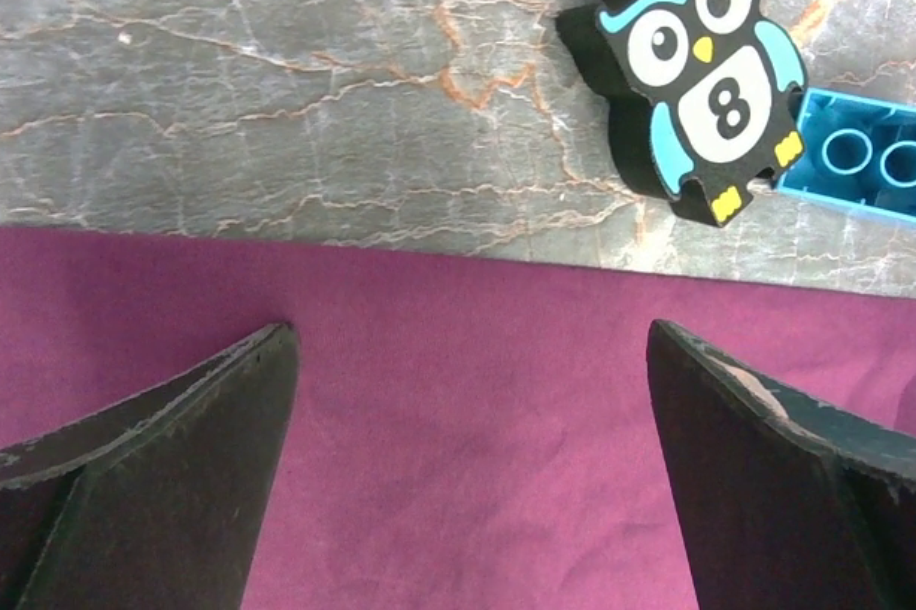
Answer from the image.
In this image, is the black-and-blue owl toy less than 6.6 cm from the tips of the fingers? no
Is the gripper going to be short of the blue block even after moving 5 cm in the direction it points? yes
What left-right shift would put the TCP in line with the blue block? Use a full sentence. Relative to the jaws, the side-to-side position of the blue block is 13.0 cm to the right.
